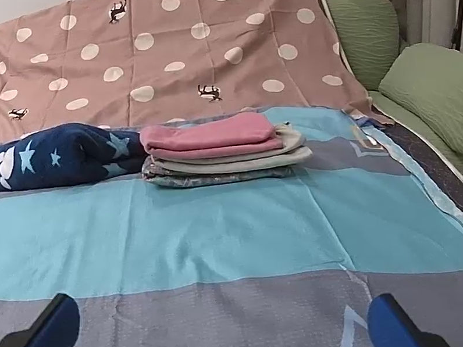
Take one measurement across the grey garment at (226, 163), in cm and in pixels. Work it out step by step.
Actual size ≈ 22.2 cm
Edge pixels: (154, 169), (311, 156)
Size in the image = √((311 - 154)² + (169 - 156)²) = 158 px
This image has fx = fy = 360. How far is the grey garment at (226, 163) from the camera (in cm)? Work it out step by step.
Depth = focal length · actual size / size in the image = 360 · 22.2 / 158 = 50.6 cm
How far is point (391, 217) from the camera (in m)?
0.454
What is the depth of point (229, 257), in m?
0.365
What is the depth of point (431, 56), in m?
1.006
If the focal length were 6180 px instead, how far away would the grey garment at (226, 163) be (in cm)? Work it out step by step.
Depth = focal length · actual size / size in the image = 6180 · 22.2 / 158 = 868.3 cm
